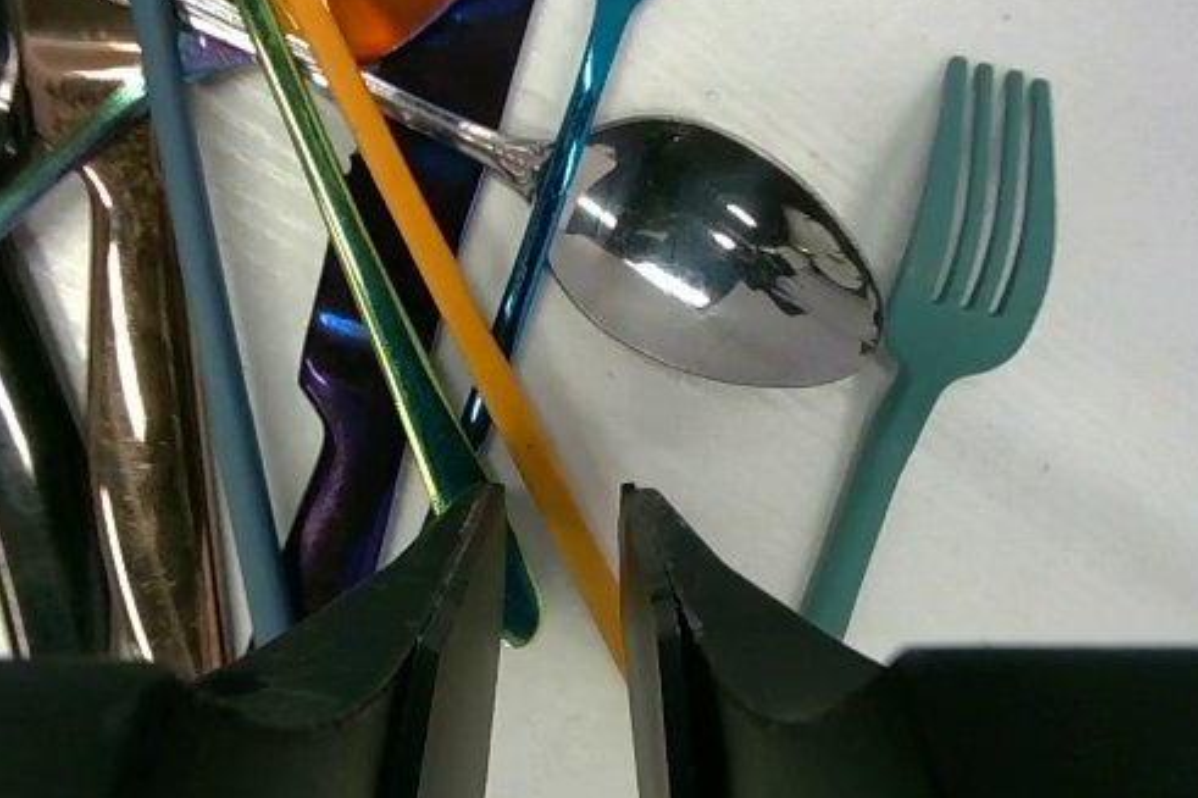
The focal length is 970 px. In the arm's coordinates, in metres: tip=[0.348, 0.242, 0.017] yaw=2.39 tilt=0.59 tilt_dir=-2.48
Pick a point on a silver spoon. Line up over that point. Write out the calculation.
Silver spoon: at (694, 252)
Where the gripper would land: (554, 489)
Offset right in the picture ≈ 0.020 m
Offset up in the picture ≈ 0.040 m
Picture right, in the arm's axes = (cos(yaw), sin(yaw)) = (cos(2.39), sin(2.39)) = (-0.731, 0.683)
Picture up, in the arm's axes = (-sin(yaw), cos(yaw)) = (-0.683, -0.731)
Move = offset right × picture right + offset up × picture up = 0.020 × (-0.731, 0.683) + 0.040 × (-0.683, -0.731) = (-0.042, -0.016) m
Target = tip + move = (0.348, 0.242) + (-0.042, -0.016) = (0.306, 0.226) m
Distance to move = √((-0.042)² + (-0.016)²) = 0.045 m
Lined up to begin with (within 0.02 m)? 0.045 ≥ 0.02, so no
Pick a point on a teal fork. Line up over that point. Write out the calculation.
Teal fork: at (969, 289)
Where the gripper would land: (554, 489)
Offset right in the picture ≈ 0.066 m
Offset up in the picture ≈ 0.032 m
Picture right, in the arm's axes = (cos(yaw), sin(yaw)) = (cos(2.39), sin(2.39)) = (-0.731, 0.683)
Picture up, in the arm's axes = (-sin(yaw), cos(yaw)) = (-0.683, -0.731)
Move = offset right × picture right + offset up × picture up = 0.066 × (-0.731, 0.683) + 0.032 × (-0.683, -0.731) = (-0.070, 0.022) m
Target = tip + move = (0.348, 0.242) + (-0.070, 0.022) = (0.278, 0.264) m
Distance to move = √((-0.070)² + 0.022²) = 0.073 m
Lined up to begin with (within 0.02 m)? 0.073 ≥ 0.02, so no
